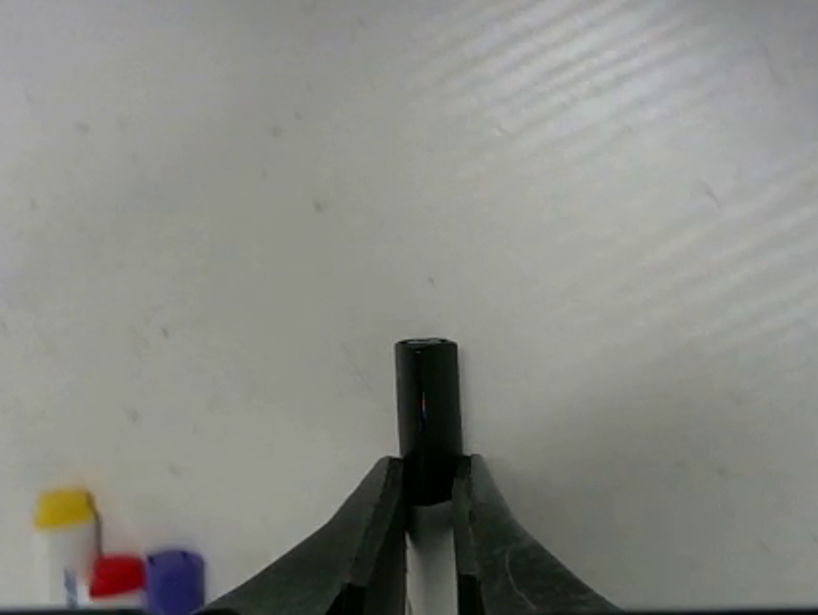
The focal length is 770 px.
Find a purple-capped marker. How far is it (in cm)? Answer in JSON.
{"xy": [175, 571], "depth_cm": 16.9}
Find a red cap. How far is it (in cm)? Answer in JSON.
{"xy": [119, 571], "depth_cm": 17.1}
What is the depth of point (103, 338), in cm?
17.2
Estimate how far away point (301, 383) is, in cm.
16.4
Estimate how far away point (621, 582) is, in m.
0.156
